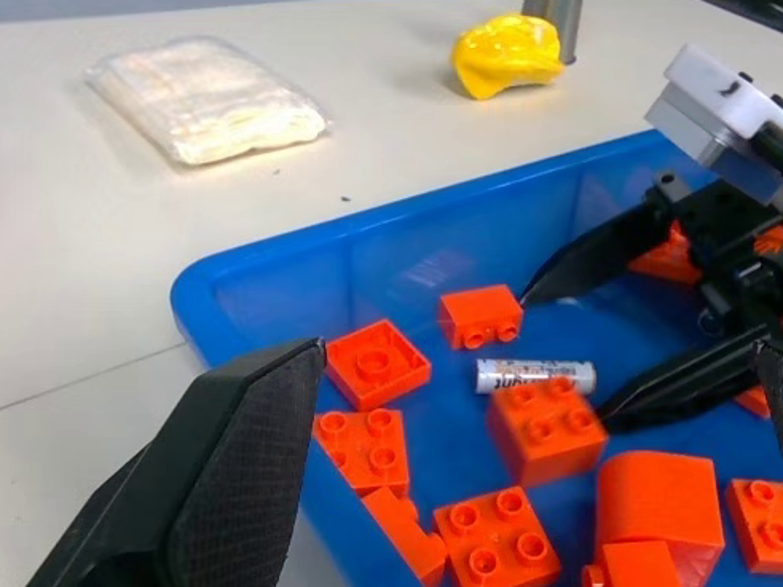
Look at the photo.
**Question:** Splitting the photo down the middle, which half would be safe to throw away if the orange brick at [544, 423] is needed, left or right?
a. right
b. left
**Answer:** b. left

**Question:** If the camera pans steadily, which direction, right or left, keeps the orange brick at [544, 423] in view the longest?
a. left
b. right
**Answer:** b. right

